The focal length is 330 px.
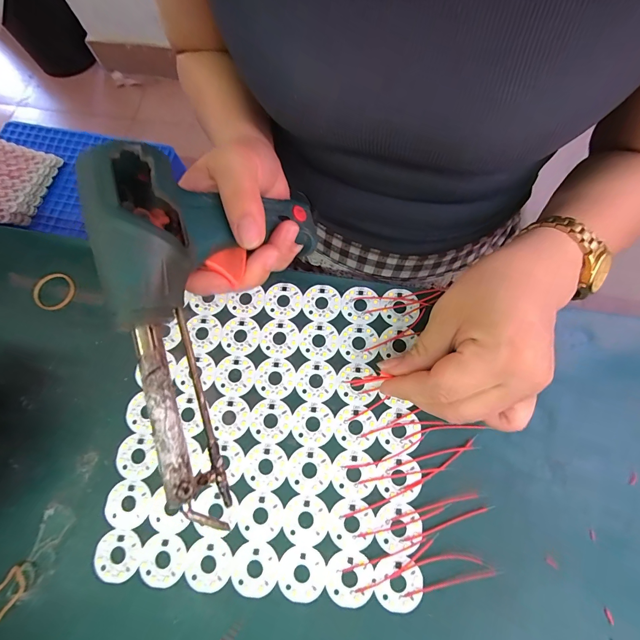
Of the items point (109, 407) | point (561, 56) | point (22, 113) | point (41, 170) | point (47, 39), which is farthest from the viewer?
point (22, 113)

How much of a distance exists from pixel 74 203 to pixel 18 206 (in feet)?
0.398

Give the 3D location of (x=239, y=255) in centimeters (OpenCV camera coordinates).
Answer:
(-5.0, -4.0, 20.5)

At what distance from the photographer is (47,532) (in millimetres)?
228

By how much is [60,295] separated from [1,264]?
0.223 ft

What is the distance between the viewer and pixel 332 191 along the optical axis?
0.301 m

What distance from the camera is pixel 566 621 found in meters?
0.207

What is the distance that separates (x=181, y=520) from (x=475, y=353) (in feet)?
0.717

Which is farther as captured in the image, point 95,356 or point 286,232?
point 95,356

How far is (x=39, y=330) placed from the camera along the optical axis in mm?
272

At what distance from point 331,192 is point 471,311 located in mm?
179

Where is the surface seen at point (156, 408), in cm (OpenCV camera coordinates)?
(-7.5, 4.1, 15.3)

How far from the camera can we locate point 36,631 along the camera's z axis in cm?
21.5

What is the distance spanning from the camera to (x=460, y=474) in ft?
0.740

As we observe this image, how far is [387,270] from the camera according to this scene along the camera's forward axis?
0.350 m

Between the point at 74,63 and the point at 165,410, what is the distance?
1.856 m

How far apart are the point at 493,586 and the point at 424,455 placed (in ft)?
0.284

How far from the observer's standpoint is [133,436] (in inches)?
9.54

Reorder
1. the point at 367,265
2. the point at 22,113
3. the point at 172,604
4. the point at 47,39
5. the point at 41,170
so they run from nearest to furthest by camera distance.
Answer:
1. the point at 172,604
2. the point at 367,265
3. the point at 41,170
4. the point at 47,39
5. the point at 22,113

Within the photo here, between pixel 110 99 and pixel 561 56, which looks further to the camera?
pixel 110 99

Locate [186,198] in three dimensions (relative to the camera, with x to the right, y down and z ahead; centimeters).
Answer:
(-7.2, -6.6, 18.1)

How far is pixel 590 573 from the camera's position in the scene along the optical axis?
0.212 metres

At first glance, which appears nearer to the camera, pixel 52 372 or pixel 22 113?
pixel 52 372
